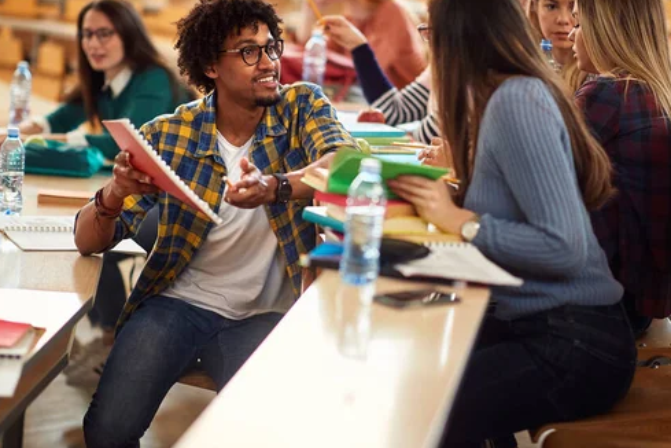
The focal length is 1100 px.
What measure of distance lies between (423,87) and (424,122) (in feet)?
1.55

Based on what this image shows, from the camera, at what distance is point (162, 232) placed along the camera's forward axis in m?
2.60

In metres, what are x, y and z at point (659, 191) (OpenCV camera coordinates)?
(0.75, -0.07, 2.56)

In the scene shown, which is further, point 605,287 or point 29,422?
point 29,422

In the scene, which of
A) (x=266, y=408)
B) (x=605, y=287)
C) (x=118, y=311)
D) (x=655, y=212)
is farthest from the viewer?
(x=118, y=311)

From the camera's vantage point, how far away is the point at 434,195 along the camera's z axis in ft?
6.69

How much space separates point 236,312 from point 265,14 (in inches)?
29.2

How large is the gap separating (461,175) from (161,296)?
0.87 m

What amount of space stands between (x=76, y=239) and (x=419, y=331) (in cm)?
105

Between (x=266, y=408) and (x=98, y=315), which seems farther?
(x=98, y=315)

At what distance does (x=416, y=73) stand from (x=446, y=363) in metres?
3.26

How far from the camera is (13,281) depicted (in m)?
2.34

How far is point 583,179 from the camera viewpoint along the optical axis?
6.78 feet

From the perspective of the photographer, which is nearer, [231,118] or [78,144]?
[231,118]

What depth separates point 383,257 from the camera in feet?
6.44

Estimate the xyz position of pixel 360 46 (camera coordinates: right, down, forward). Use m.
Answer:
(0.09, -0.65, 4.03)

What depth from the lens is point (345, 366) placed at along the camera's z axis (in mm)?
1666

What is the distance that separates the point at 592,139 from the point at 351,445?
921 millimetres

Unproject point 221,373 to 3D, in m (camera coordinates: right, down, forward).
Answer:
(-0.26, 0.34, 2.51)

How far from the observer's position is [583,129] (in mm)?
2057

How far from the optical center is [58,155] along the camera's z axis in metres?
3.53

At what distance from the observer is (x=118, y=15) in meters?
4.03

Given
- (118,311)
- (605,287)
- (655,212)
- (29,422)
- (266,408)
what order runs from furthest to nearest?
(118,311), (29,422), (655,212), (605,287), (266,408)
